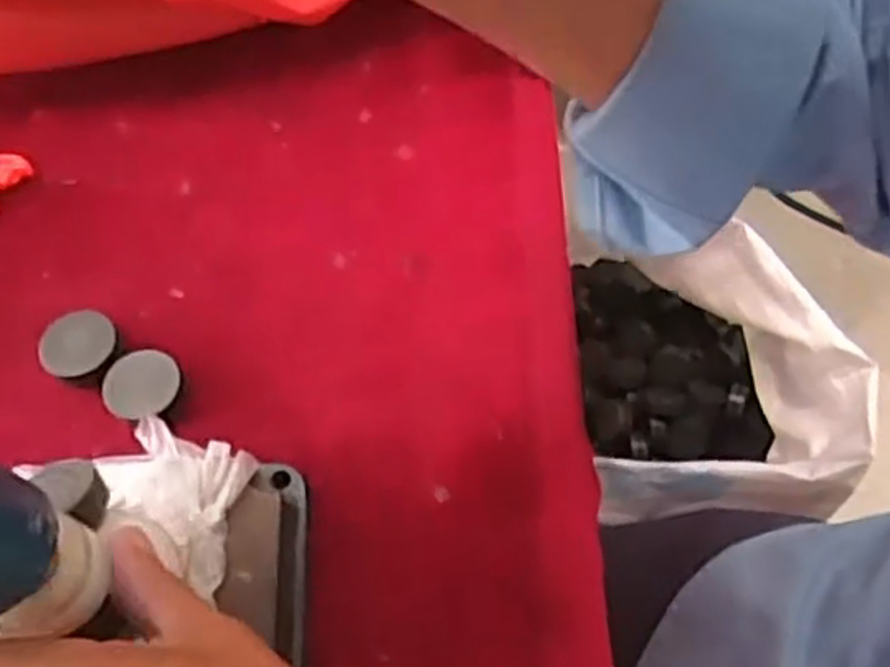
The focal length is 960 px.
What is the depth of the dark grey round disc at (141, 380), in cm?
42.1
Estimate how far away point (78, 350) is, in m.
0.42
